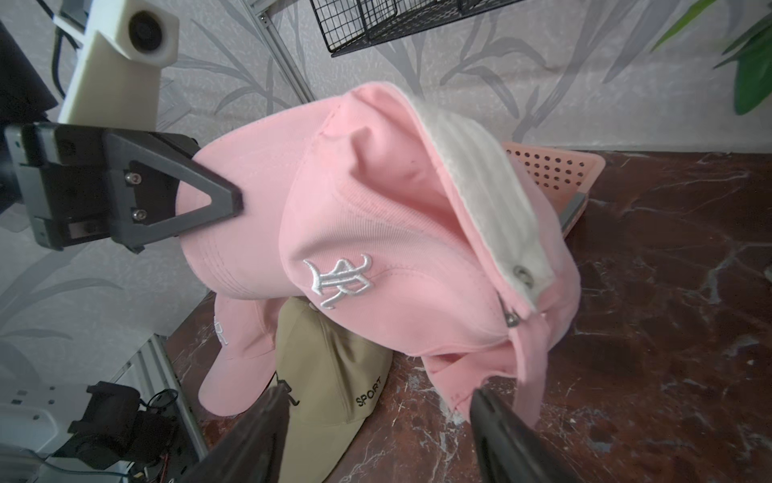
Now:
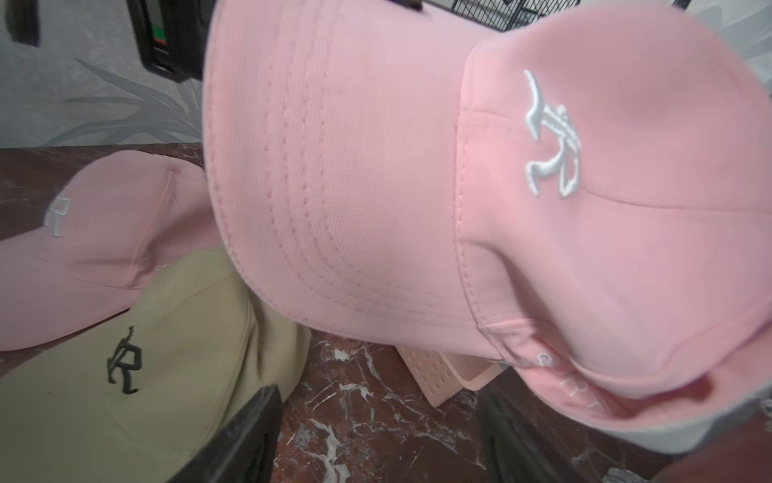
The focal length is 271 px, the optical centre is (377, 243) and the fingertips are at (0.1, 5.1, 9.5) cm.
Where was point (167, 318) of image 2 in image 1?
[285, 356]
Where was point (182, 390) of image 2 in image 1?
[317, 390]
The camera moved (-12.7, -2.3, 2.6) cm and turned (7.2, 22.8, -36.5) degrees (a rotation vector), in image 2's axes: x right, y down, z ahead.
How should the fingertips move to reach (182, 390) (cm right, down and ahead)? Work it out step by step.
Same point in image 1: (317, 390)
Lens distortion: small, but non-square pixels can throw off triangulation
Depth ≈ 22.2 cm
Right of the camera ≈ -15.9 cm
Down from the camera ≈ 11.2 cm
Offset = (right, down, depth) - fingertips = (-15.9, 11.2, 22.2) - (0.1, 5.1, 9.5) = (-16.0, 6.1, 12.7) cm
Between the fingers? no
